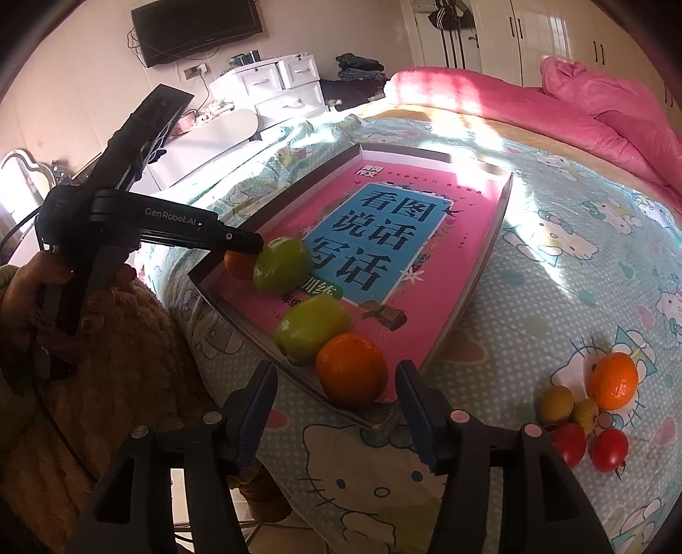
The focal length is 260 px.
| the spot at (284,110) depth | 113.8 centimetres. |
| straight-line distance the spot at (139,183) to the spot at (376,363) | 115.4 centimetres. |
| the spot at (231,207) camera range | 34.0 centimetres. |
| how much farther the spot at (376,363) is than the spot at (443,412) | 5.0 centimetres. |
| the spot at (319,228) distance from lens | 25.9 centimetres. |
